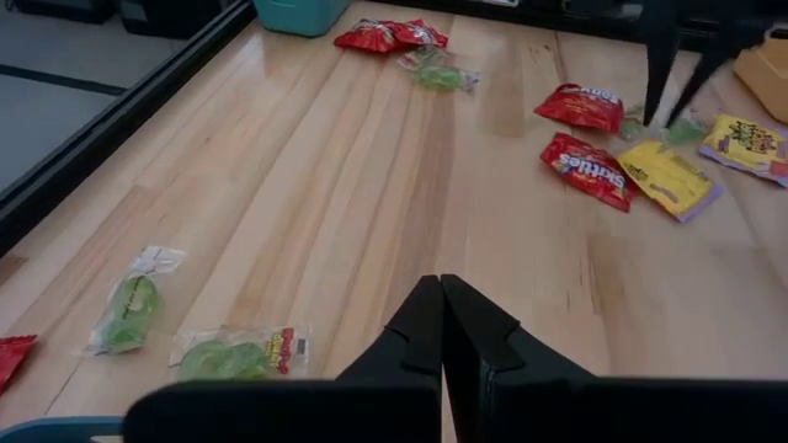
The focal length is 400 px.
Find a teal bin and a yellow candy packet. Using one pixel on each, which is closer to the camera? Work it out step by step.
Teal bin: at (308, 19), depth ~ 45.8 cm
Yellow candy packet: at (677, 185), depth ~ 33.7 cm
Depths: 33.7 < 45.8
Closer: yellow candy packet
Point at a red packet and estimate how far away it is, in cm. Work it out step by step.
Pixel: (586, 166)
Edge pixels: (547, 146), (634, 192)
Size in the image = sqrt((634 - 547)**2 + (192 - 146)**2) = 98 px
Real size ~ 8.2 cm
Depth = focal length * real size / size in the image = 400 * 8.2 / 98 = 33.5 cm
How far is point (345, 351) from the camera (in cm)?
23.1
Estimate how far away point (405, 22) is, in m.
0.520
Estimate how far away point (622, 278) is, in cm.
27.9
